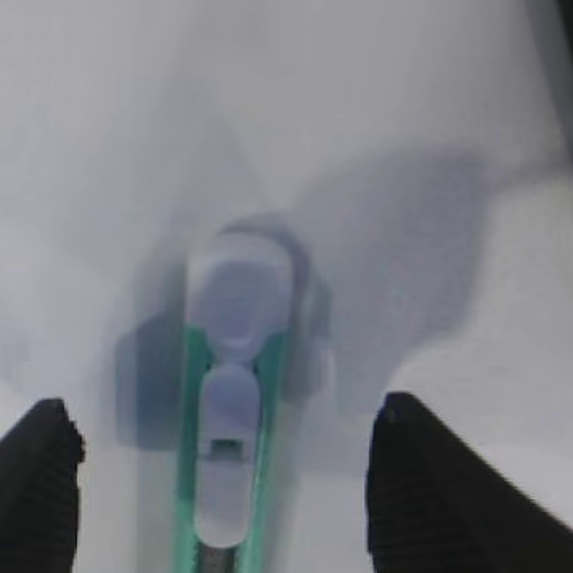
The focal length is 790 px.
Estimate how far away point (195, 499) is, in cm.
12.7
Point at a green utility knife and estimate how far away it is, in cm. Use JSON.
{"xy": [241, 275], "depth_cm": 11.6}
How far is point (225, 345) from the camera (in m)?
0.116
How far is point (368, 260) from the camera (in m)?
0.124
